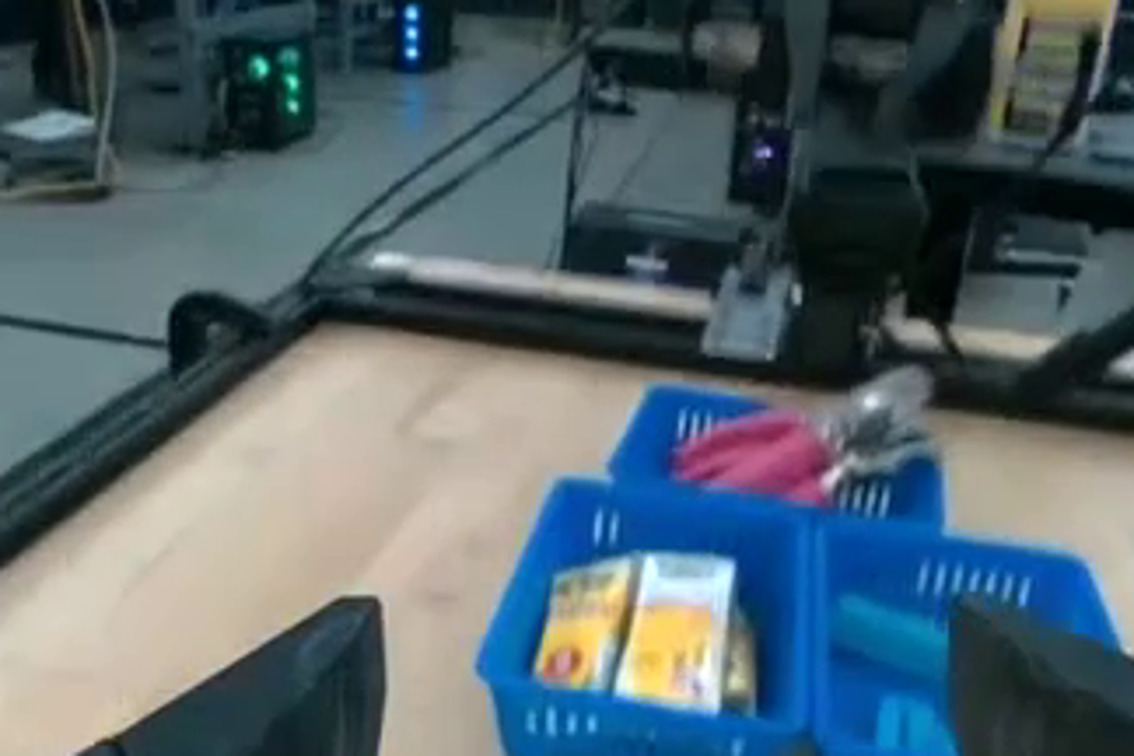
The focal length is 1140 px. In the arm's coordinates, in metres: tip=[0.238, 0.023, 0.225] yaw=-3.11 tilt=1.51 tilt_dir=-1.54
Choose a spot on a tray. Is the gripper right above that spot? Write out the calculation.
Tray: at (628, 740)
Spot straight below the gripper: below the image
Offset right in the image ≈ 0.026 m
Offset up in the image ≈ 0.218 m
Image right, in the arm's axes = (cos(yaw), sin(yaw)) = (cos(-3.11), sin(-3.11)) = (-1.000, -0.032)
Image up, in the arm's axes = (-sin(yaw), cos(yaw)) = (0.032, -1.000)
Move = offset right × image right + offset up × image up = 0.026 × (-1.000, -0.032) + 0.218 × (0.032, -1.000) = (-0.019, -0.219) m
Target = tip + move = (0.238, 0.023) + (-0.019, -0.219) = (0.219, -0.196) m
Length of the move = √((-0.019)² + (-0.219)²) = 0.220 m
Lined up (within 0.02 m)? 0.220 ≥ 0.02, so no
